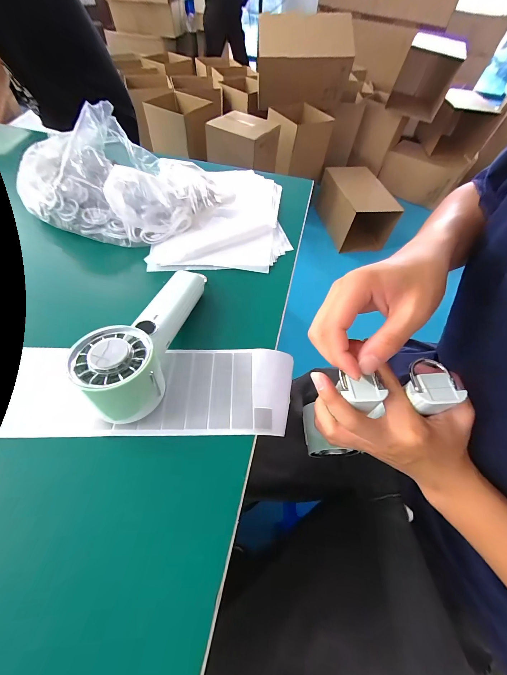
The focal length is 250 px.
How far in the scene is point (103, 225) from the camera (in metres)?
0.347

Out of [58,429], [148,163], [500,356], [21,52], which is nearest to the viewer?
[58,429]

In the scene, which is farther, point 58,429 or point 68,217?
point 68,217

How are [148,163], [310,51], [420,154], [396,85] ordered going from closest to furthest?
[148,163] < [310,51] < [396,85] < [420,154]

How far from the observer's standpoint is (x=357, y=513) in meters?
0.324

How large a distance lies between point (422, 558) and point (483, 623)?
0.062m

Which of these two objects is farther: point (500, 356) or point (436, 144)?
point (436, 144)

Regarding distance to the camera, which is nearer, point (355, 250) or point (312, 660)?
point (312, 660)

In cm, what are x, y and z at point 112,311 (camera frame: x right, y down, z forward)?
(-19.2, -3.6, 33.7)

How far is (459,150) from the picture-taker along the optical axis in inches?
68.80

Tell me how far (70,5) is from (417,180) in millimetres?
2110

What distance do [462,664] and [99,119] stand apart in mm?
767

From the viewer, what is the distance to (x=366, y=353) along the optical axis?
0.641 ft

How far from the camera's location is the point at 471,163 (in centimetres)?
175.2

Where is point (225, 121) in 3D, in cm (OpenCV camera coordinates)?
(-13.5, -102.7, 116.1)

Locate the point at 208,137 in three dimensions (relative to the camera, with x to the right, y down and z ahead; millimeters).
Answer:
(-236, -1049, 1285)

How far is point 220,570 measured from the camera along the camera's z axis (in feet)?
2.382

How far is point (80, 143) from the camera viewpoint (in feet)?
1.091

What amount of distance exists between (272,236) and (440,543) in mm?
439

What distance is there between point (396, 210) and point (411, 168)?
82.5 centimetres

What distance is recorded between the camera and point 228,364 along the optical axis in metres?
0.266

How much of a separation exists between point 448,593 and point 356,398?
25.5 cm

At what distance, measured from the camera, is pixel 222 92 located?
1484mm
